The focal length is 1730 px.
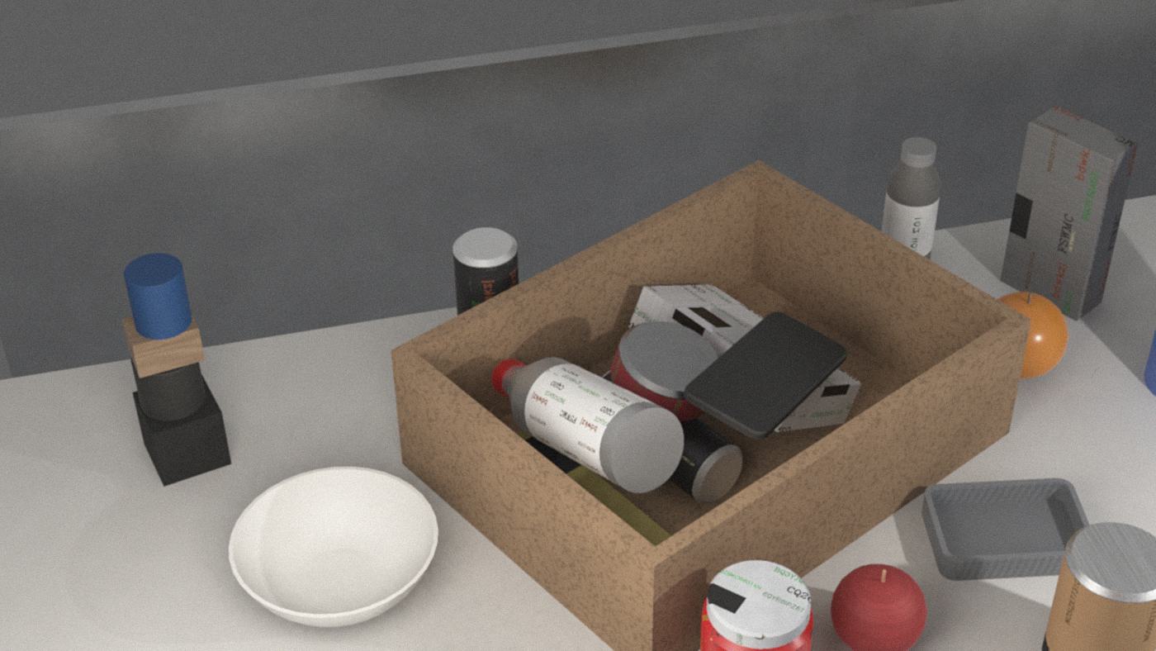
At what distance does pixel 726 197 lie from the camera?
150.2 cm

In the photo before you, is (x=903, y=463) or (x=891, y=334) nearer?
(x=903, y=463)

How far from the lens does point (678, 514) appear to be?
4.437ft

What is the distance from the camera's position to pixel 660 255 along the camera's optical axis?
1.479 metres

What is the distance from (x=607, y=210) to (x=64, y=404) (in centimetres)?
57.8

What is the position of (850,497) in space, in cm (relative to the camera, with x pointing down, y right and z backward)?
(12.9, 20.4, -129.3)

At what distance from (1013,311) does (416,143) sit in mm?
599

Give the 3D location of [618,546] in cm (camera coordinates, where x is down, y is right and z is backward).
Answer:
(15.1, 2.7, -117.8)

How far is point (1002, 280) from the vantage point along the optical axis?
1.583 meters

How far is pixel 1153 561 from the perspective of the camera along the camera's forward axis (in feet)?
3.817

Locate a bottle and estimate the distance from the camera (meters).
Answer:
(593, 421), 1.252 meters

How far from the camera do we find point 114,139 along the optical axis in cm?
157.0

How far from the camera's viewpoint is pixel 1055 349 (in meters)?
1.440

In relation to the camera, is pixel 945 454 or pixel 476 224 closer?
pixel 945 454

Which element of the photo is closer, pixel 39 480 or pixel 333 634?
pixel 333 634

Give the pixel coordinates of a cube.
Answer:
(186, 441)

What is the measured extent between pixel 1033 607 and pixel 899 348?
0.276 m

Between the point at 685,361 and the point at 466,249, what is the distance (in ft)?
0.668

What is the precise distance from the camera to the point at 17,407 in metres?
1.463
